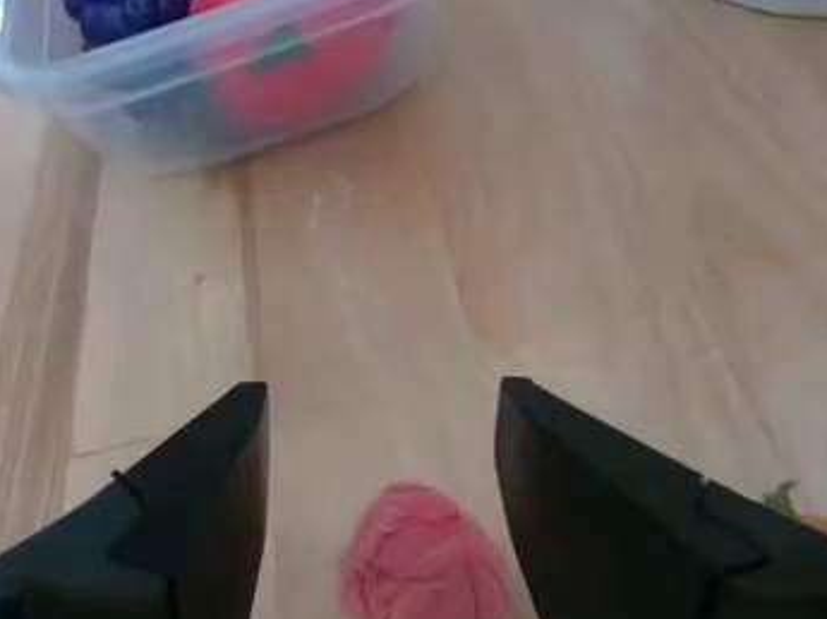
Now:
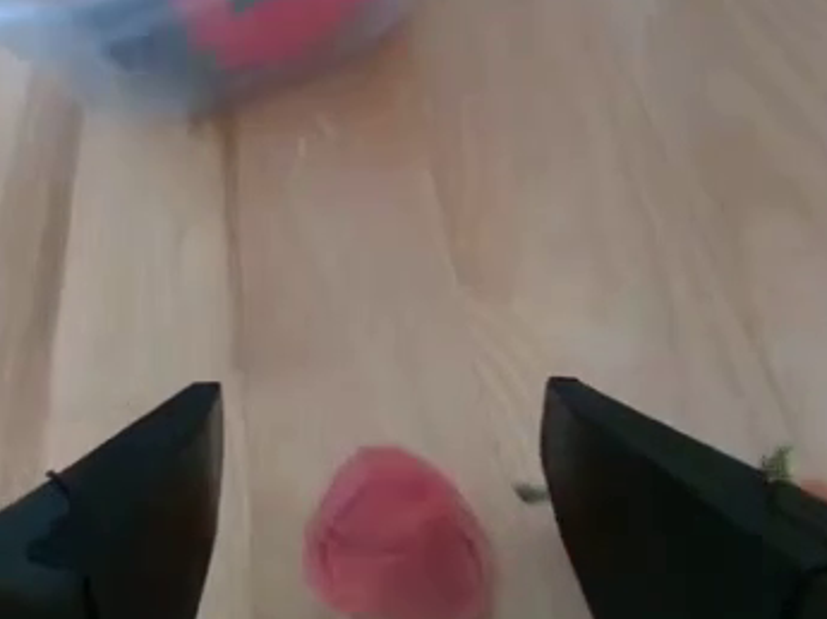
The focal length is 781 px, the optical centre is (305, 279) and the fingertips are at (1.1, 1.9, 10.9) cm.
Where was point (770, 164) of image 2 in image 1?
[756, 229]
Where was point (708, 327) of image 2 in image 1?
[704, 375]
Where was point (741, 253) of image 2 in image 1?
[733, 309]
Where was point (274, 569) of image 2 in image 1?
[302, 607]
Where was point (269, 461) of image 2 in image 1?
[294, 501]
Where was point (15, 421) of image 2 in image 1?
[36, 455]
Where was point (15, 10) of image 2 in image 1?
[41, 69]
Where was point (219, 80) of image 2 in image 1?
[237, 138]
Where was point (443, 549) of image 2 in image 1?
[472, 581]
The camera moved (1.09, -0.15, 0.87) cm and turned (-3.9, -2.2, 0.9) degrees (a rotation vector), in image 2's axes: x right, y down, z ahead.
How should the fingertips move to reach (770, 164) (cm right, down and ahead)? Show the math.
Match in image 1: (756, 229)
Lens distortion: small
Corrected for the turn = (756, 229) rotated by (3.9, 2.2, -0.9) degrees = (799, 166)
Parallax in x = 799 - 770 = 29 px
Pixels from centre = 799 - 305 = 494 px
Depth = (focal length * move right - pixels from centre * move ahead) / parallax = (781 * 1.09 - 494 * 0.87) / 29 = (851.29 - 429.78) / 29 = 421.51 / 29 = 14.5 cm
Right of the camera = (x - centre x) * depth / focal length = (770 - 305) * 14.5 / 781 = 8.6 cm
Down from the camera = (y - centre y) * depth / focal length = (164 - 279) * 14.5 / 781 = -2.1 cm
From the fingertips = (right, down, depth) - fingertips = (8.6, -2.1, 14.5) - (1.1, 1.9, 10.9) = (7.5, -4.0, 3.6) cm
If I closed now, would that point be between the fingertips? no
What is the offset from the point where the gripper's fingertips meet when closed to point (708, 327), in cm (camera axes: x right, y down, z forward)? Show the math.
Match in image 1: (704, 375)
Lens distortion: small
Corrected for the turn = (704, 375) rotated by (3.9, 2.2, -0.9) degrees = (741, 316)
Parallax in x = 741 - 708 = 33 px
Pixels from centre = 741 - 305 = 436 px
Depth = (focal length * move right - pixels from centre * move ahead) / parallax = (781 * 1.09 - 436 * 0.87) / 33 = (851.29 - 379.32) / 33 = 471.97 / 33 = 14.3 cm
Right of the camera = (x - centre x) * depth / focal length = (708 - 305) * 14.3 / 781 = 7.4 cm
Down from the camera = (y - centre y) * depth / focal length = (327 - 279) * 14.3 / 781 = 0.9 cm
From the fingertips = (right, down, depth) - fingertips = (7.4, 0.9, 14.3) - (1.1, 1.9, 10.9) = (6.3, -1.0, 3.4) cm
If I closed now, would that point be between the fingertips? no
